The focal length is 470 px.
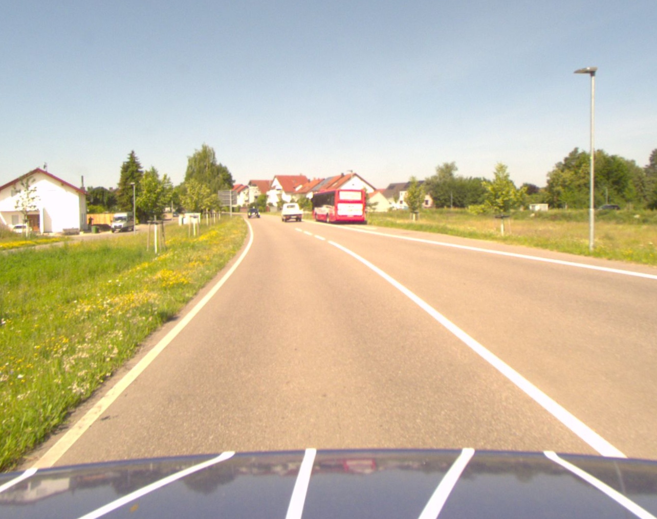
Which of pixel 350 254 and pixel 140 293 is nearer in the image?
pixel 140 293

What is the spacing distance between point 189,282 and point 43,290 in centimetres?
559

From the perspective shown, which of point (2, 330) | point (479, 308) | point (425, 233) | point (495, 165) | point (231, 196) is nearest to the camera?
point (479, 308)

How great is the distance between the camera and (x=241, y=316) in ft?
24.7

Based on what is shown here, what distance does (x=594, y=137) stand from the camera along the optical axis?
1292cm

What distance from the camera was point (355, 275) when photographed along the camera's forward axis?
11383mm

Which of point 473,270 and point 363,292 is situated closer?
point 363,292

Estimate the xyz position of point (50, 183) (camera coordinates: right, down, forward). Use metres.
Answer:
(-35.57, -9.65, 57.54)

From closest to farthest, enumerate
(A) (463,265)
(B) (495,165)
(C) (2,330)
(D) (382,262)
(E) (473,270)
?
(C) (2,330) < (E) (473,270) < (A) (463,265) < (D) (382,262) < (B) (495,165)

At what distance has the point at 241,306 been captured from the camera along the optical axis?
836cm

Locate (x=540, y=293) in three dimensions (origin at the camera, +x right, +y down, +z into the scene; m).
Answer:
(3.80, 0.59, 8.60)

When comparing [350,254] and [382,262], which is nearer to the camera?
[382,262]

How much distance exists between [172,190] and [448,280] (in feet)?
48.0

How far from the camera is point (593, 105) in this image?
12.7 m

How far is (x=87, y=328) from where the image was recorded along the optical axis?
697 cm

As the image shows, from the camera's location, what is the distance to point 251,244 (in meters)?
22.1

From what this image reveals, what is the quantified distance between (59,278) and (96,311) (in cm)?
916

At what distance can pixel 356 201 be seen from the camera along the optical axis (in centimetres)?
3805

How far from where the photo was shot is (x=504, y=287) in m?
9.14

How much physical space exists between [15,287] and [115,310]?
884 cm

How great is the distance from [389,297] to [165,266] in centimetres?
830

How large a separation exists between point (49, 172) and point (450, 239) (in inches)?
2157

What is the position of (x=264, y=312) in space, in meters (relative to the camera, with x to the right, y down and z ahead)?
(-1.08, 0.87, 7.87)
